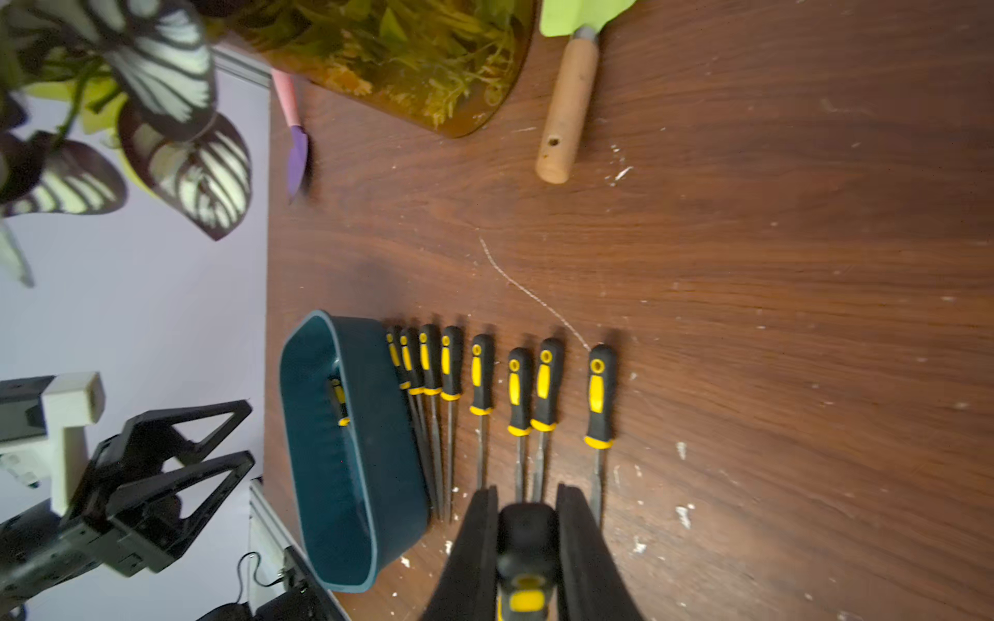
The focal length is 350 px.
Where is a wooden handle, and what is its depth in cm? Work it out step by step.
Position in the image: (578, 70)
Edge pixels: (550, 182), (585, 38)
Size in pixels = sqrt((585 - 550)^2 + (182 - 38)^2) = 148 px
True size: about 8.7 cm
Depth = focal length * true size / size in pixels = 350 * 8.7 / 148 = 20.6 cm
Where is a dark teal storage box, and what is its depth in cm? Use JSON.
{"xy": [381, 492], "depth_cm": 30.4}
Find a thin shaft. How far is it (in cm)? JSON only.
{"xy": [598, 464], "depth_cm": 23.0}
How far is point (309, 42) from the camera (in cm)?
19.1
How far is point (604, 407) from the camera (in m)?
0.216
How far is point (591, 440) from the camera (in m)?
0.222
